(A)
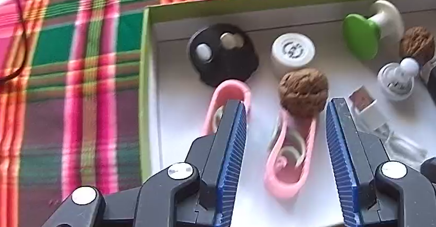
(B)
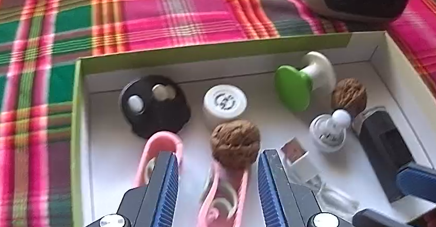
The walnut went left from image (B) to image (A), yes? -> no
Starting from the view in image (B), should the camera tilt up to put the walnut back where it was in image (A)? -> no
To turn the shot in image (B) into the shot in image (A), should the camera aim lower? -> yes
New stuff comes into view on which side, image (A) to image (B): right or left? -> right
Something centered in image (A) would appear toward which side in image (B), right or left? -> left
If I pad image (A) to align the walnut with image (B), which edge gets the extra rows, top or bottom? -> top
